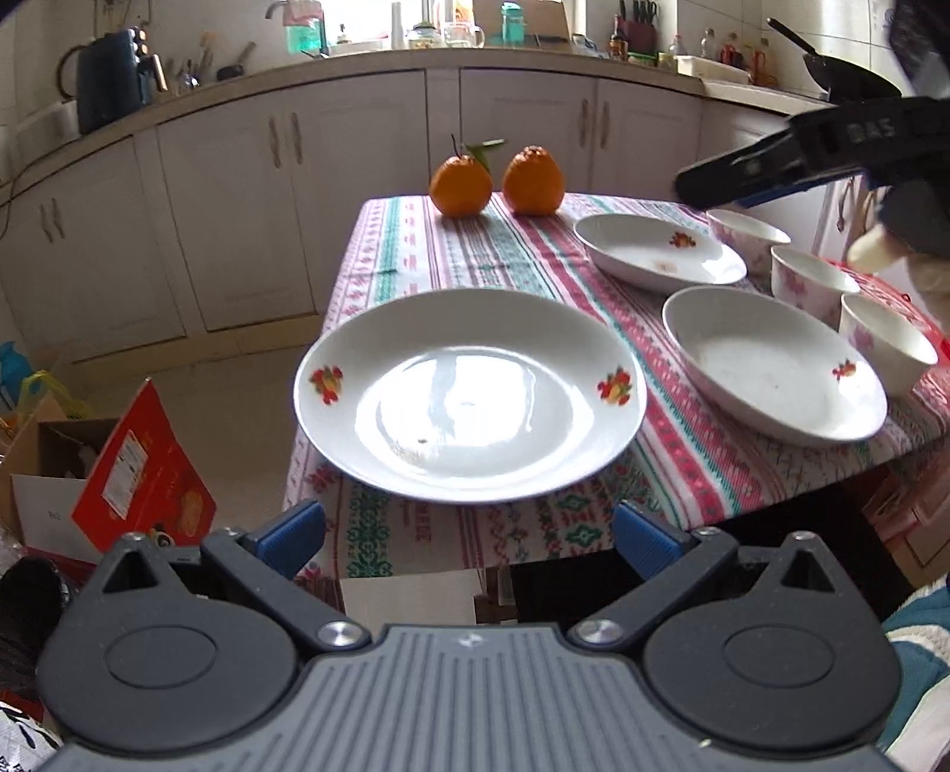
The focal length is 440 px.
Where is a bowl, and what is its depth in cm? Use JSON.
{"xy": [806, 282], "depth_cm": 31.3}
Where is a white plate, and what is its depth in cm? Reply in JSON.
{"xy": [456, 395], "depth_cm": 25.5}
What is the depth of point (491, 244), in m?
0.455
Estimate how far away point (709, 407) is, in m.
0.250
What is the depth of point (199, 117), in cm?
81.7
